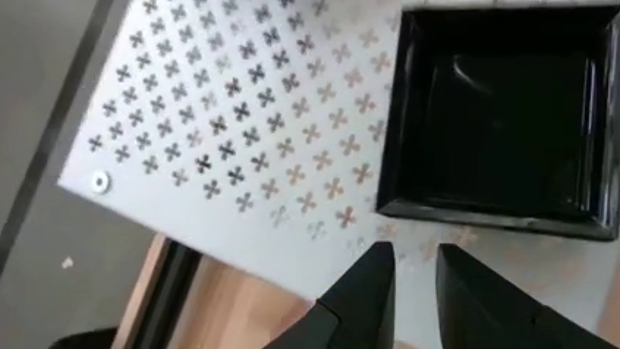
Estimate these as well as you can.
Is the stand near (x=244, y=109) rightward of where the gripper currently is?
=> No
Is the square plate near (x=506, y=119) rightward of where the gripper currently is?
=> Yes
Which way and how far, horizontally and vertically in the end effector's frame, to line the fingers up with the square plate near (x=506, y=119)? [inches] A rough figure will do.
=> right: 1 and up: 1
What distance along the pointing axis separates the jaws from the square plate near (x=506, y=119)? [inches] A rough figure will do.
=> 2
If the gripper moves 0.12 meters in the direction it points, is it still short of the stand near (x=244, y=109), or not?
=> No
